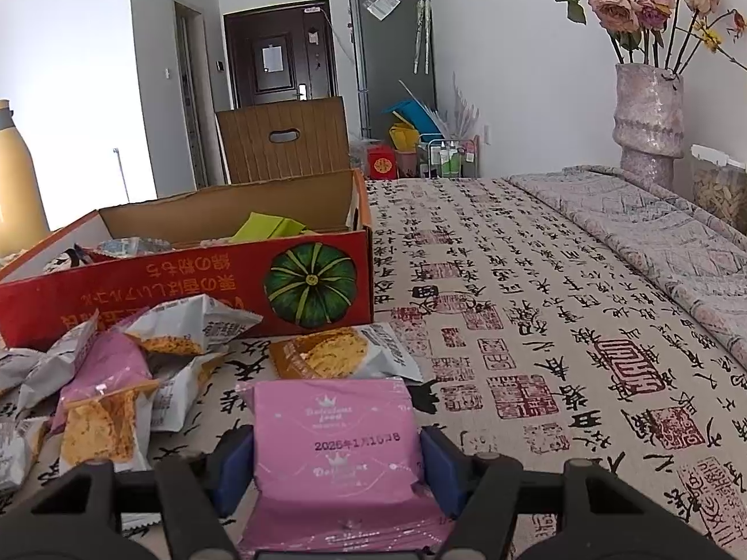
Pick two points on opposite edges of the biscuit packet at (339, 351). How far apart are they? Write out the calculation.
Real size ≈ 8.5 cm
Edge pixels: (269, 349), (410, 353)
Size in pixels = √((410 - 269)² + (353 - 349)²) = 141 px
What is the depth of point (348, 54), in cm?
389.0
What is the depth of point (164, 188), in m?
2.744
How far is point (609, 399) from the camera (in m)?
0.198
